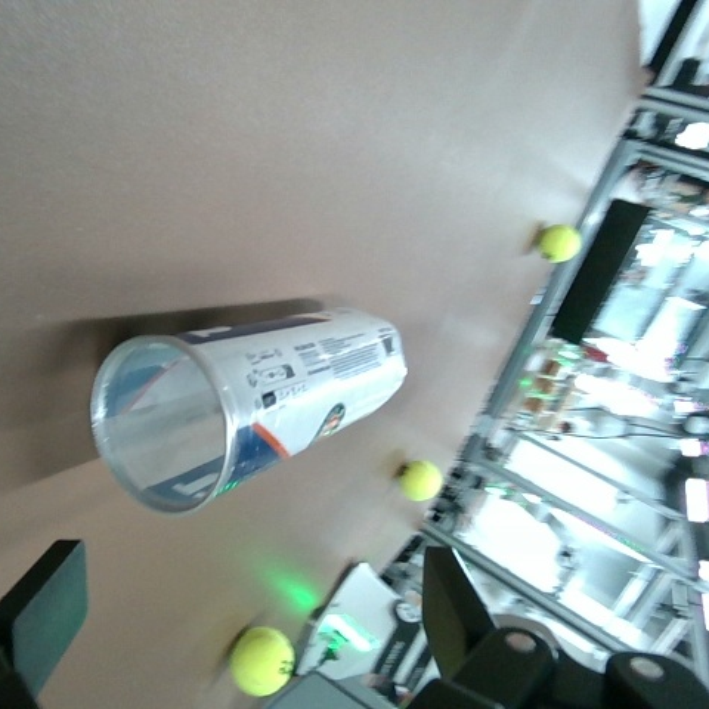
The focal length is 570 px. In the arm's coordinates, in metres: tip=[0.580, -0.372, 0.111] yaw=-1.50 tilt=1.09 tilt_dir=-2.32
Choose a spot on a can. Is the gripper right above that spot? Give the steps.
Can: pixel (160, 392)
Spot straight below the gripper: (12, 393)
Offset right in the image ≈ 0.047 m
Offset up in the image ≈ -0.025 m
Image right, in the arm's axes = (cos(yaw), sin(yaw)) = (cos(-1.50), sin(-1.50)) = (0.071, -0.997)
Image up, in the arm's axes = (-sin(yaw), cos(yaw)) = (0.997, 0.071)
Move = offset right · image right + offset up · image up = 0.047 · (0.071, -0.997) + (-0.025) · (0.997, 0.071) = (-0.022, -0.049) m
New position = tip + move = (0.580, -0.372) + (-0.022, -0.049) = (0.558, -0.421) m
Distance to move = √((-0.022)² + (-0.049)²) = 0.054 m
Lined up (within 0.02 m)? 0.054 ≥ 0.02, so no
